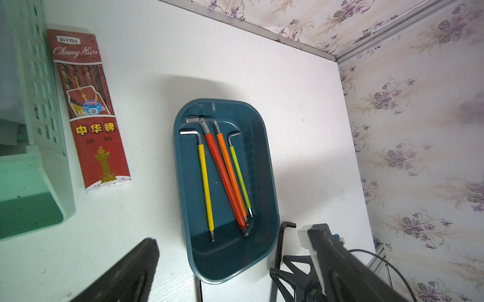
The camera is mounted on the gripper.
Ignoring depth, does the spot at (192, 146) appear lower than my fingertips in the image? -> no
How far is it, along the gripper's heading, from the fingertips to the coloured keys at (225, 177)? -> 0.196 m
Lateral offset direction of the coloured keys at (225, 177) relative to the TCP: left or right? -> left
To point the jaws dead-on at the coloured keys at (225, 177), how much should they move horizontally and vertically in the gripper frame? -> left: 0.025 m, down: 0.099 m
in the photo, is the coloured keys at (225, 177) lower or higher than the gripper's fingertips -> higher
